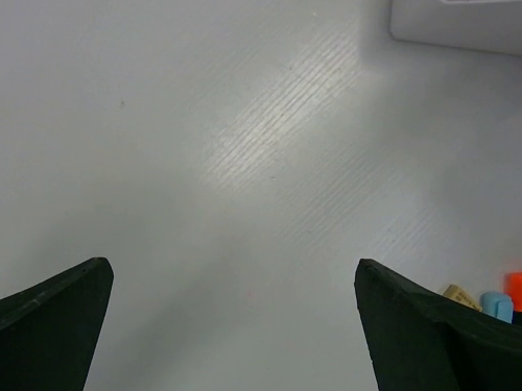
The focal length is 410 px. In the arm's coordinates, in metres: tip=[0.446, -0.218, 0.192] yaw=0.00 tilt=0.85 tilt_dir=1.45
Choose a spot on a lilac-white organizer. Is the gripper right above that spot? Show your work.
Lilac-white organizer: pixel (512, 9)
Spot straight below the gripper: (210, 232)
Offset right in the picture ≈ 0.200 m
Offset up in the picture ≈ 0.152 m
Picture right, in the arm's axes = (cos(yaw), sin(yaw)) = (cos(0.00), sin(0.00)) = (1.000, 0.000)
Picture up, in the arm's axes = (-sin(yaw), cos(yaw)) = (0.000, 1.000)
Move = offset right × picture right + offset up × picture up = 0.200 × (1.000, 0.000) + 0.152 × (0.000, 1.000) = (0.200, 0.152) m
New position = tip + move = (0.446, -0.218) + (0.200, 0.152) = (0.646, -0.066) m
Distance to move = √(0.200² + 0.152²) = 0.251 m
Lined up (within 0.02 m)? 0.251 ≥ 0.02, so no
